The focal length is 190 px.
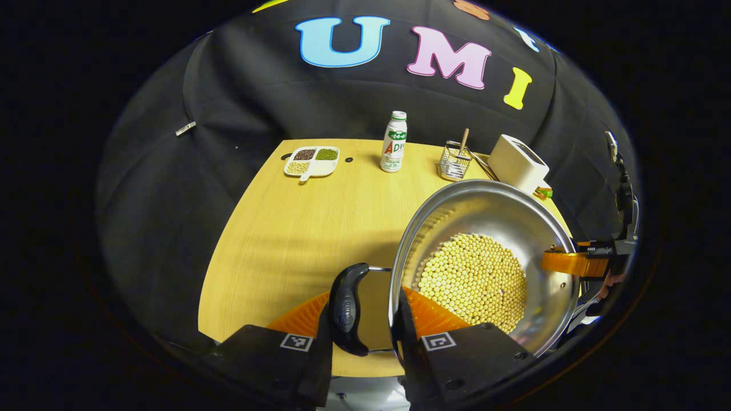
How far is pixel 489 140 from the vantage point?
0.671 m

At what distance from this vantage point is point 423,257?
0.190 metres

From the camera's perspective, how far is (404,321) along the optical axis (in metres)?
0.086

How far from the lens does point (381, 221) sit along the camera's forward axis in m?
0.404

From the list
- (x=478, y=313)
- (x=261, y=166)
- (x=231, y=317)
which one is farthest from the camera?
(x=261, y=166)

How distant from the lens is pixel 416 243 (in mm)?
171

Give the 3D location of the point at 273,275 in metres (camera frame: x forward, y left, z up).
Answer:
(0.298, 0.174, -0.143)

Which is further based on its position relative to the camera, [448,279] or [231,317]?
[231,317]

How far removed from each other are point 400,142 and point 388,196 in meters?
0.166

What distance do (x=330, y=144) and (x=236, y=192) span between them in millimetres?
516

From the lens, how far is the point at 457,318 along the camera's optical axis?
0.265ft

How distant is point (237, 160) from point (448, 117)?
96.0 cm

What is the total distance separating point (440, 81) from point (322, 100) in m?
0.480

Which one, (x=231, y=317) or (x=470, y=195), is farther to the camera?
(x=231, y=317)

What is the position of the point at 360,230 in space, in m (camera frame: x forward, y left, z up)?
(0.385, 0.010, -0.050)

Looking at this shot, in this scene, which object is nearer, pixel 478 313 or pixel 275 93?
pixel 478 313

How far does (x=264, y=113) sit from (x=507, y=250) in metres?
0.862

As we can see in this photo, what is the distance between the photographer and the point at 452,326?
73 mm

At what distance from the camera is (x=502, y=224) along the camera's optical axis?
8.33 inches

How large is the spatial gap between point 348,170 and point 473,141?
632 mm

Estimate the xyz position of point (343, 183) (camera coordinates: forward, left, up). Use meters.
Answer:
(0.489, 0.058, 0.080)

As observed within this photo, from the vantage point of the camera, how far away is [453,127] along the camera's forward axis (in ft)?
2.204

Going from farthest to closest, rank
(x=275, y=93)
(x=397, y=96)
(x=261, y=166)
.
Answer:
(x=261, y=166), (x=397, y=96), (x=275, y=93)
